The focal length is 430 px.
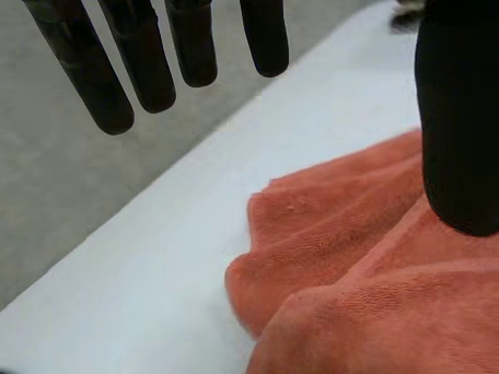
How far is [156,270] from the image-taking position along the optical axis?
0.462 meters

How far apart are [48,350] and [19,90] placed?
345 millimetres

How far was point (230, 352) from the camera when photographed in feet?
1.043

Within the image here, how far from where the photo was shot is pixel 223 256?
422 millimetres

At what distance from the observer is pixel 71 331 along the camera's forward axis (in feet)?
1.466

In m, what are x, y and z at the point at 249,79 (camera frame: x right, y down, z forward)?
(0.002, -0.204, 0.812)

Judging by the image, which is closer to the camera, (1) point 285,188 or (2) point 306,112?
(1) point 285,188

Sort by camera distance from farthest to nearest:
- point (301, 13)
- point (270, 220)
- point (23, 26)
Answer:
point (301, 13) → point (23, 26) → point (270, 220)

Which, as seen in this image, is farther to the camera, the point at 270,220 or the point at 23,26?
the point at 23,26

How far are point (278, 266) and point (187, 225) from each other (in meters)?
0.194

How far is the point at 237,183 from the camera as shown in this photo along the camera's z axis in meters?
0.540

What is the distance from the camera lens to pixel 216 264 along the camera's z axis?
1.372ft

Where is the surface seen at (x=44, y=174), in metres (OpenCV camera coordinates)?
(-0.291, -0.018, 0.618)

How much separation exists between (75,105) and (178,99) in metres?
0.167

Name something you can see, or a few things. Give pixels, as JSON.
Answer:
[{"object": "orange towel", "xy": [437, 337]}]

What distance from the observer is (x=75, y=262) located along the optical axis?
587 mm

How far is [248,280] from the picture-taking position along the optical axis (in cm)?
35.0

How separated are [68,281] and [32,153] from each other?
190 mm
